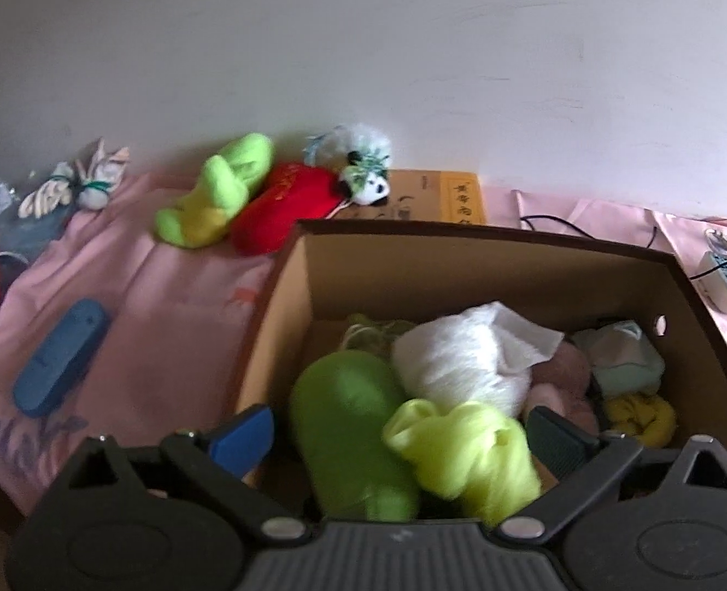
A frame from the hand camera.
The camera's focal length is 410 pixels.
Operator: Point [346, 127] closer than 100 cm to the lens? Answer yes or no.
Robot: Yes
